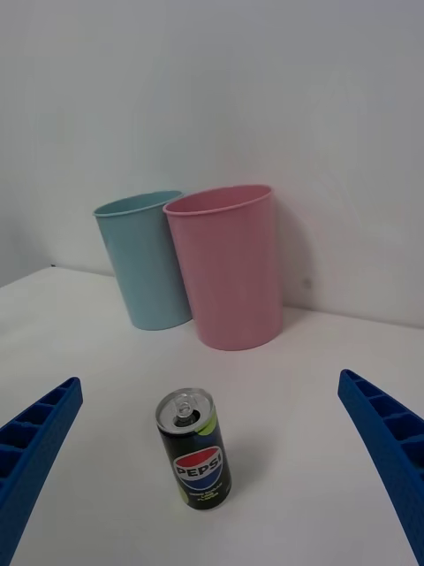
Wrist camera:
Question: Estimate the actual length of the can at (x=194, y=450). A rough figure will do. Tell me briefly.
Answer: close to 4 inches

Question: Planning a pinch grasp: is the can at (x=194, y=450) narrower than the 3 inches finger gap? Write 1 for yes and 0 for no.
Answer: 1

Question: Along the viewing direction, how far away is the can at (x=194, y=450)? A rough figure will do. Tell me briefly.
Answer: Looks like 11 inches.

